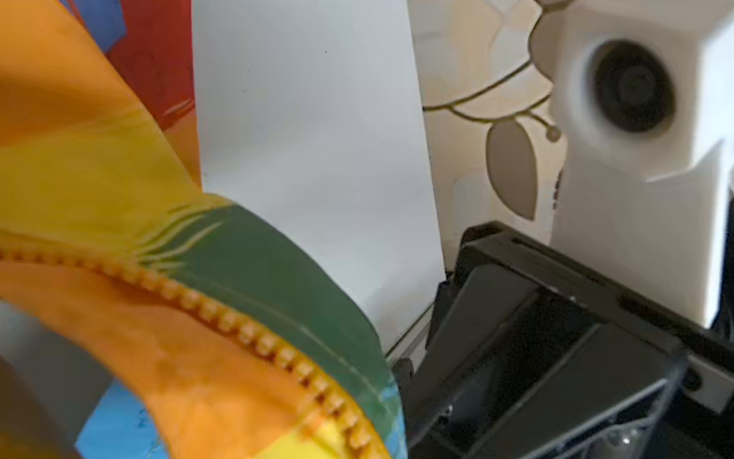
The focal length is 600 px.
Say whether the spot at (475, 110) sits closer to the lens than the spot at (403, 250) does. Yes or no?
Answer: no
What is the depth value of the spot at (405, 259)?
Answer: The spot at (405, 259) sits about 58 centimetres away.
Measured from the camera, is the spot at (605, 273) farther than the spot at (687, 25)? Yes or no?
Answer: yes
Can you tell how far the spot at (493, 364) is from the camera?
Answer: It's roughly 16 centimetres from the lens.
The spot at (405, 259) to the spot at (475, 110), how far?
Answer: 21 centimetres
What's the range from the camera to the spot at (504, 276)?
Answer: Approximately 17 centimetres.
